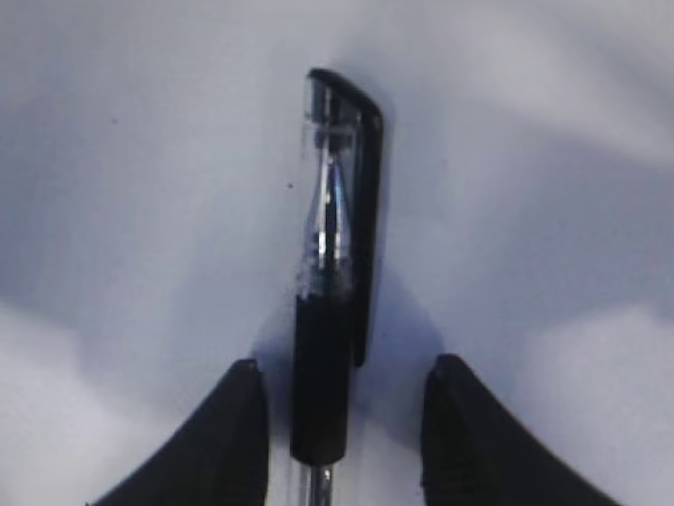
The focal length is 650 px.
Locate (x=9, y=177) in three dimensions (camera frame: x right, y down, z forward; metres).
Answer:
(-0.059, -0.014, 0.119)

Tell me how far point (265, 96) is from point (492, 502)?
0.073 metres

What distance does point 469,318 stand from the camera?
0.389 ft

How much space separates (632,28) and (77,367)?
0.116m

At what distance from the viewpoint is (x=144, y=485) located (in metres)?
0.079

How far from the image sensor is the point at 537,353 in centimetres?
11.9

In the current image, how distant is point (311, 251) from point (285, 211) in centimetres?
1.1

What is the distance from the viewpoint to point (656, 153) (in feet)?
0.358

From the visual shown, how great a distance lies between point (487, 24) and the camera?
0.350ft

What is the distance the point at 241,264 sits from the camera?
11.9 cm

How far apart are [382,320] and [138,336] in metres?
0.046

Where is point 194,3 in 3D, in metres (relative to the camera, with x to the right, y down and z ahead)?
(-0.024, -0.042, 0.109)

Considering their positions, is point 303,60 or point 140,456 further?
point 140,456

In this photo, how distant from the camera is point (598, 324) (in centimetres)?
11.7

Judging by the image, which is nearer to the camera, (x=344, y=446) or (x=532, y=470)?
(x=532, y=470)

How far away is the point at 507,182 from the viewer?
0.112m
